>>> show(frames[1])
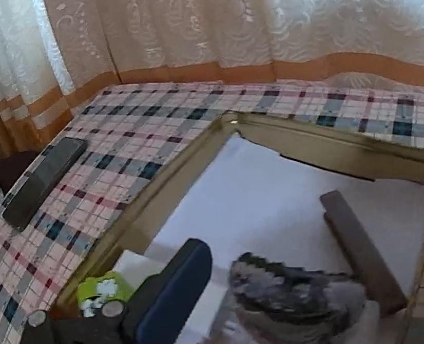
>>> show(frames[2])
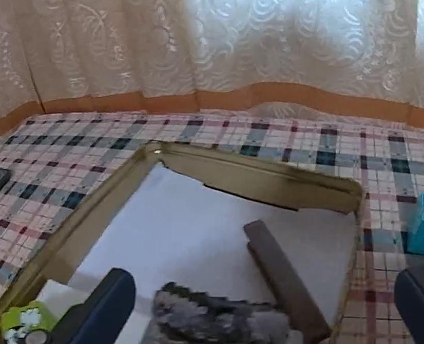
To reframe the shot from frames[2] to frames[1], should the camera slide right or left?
Left
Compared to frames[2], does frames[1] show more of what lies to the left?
Yes
